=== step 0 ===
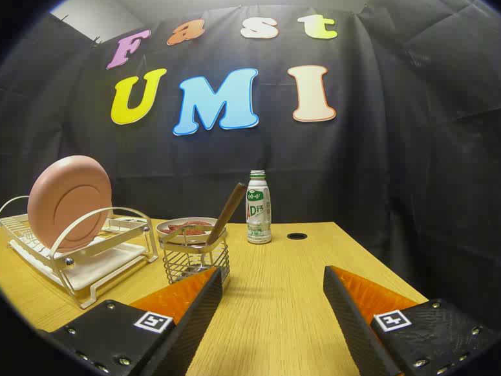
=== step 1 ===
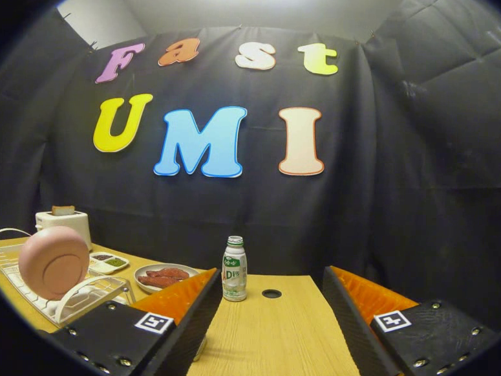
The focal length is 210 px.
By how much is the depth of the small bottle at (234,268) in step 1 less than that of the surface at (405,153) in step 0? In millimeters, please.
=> 79 mm.
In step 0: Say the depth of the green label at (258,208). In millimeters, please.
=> 512 mm.
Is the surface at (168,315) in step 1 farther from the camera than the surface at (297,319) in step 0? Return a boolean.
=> False
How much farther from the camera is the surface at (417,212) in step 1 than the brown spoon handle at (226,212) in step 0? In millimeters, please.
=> 183 mm.
